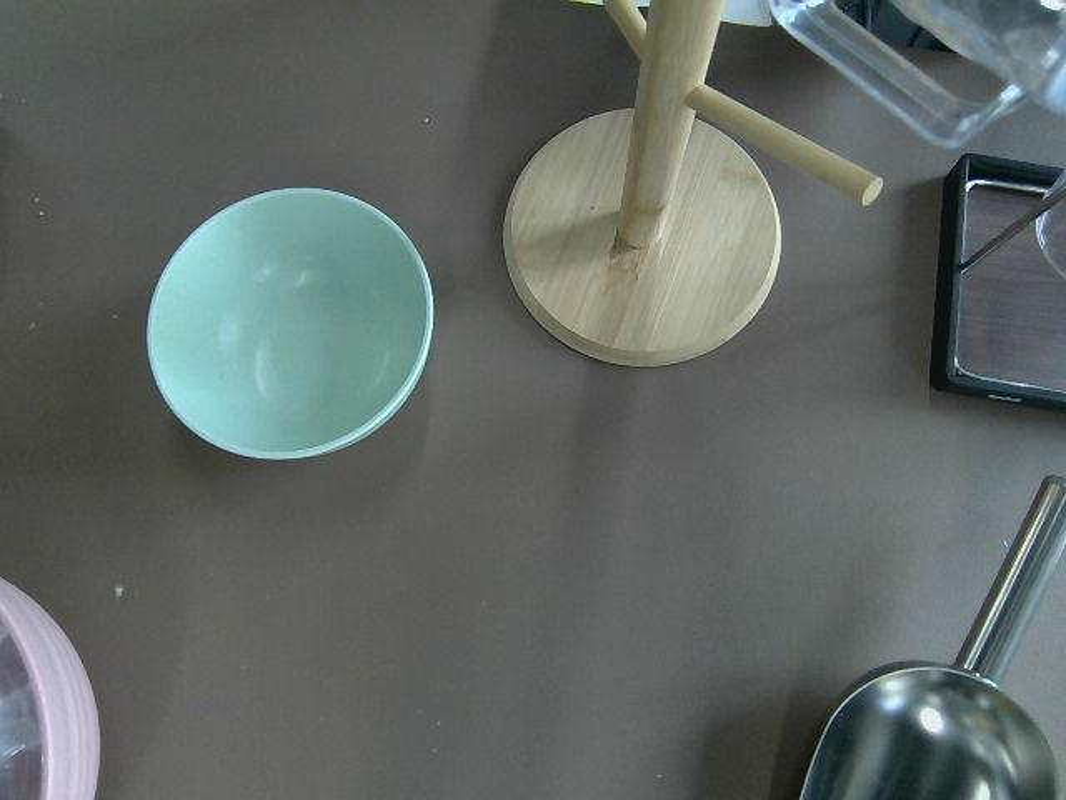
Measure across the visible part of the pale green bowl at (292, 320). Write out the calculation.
Real size ≈ 13.4 cm
Edges: (147, 324), (432, 324)
Apparent size = 432 − 147 = 285 px
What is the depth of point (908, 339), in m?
0.409
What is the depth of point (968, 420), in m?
0.396
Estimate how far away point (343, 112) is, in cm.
45.3
